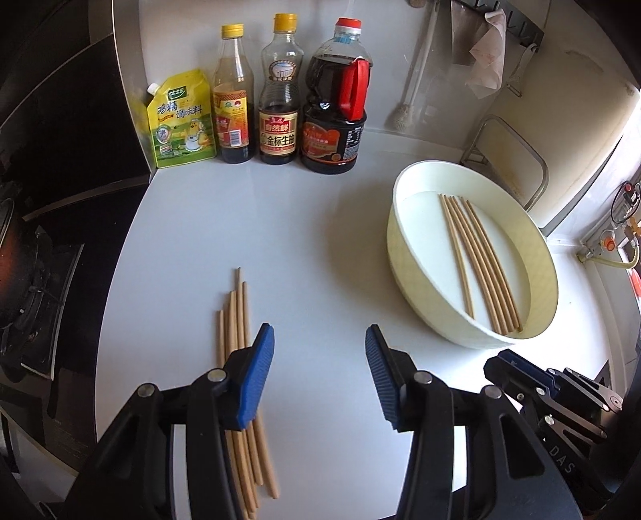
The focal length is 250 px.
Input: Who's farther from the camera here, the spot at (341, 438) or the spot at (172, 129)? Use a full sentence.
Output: Out of the spot at (341, 438) and the spot at (172, 129), the one further from the camera is the spot at (172, 129).
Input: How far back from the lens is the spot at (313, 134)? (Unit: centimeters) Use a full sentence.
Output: Relative to the camera, the spot at (313, 134) sits at a depth of 33.4 centimetres.
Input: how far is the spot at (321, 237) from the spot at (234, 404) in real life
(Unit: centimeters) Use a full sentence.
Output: The direct distance between the spot at (234, 404) and the spot at (321, 237) works out to 27.2 centimetres.
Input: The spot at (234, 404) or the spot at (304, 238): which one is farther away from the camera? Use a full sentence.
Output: Of the spot at (234, 404) and the spot at (304, 238), the camera is farther from the spot at (304, 238).
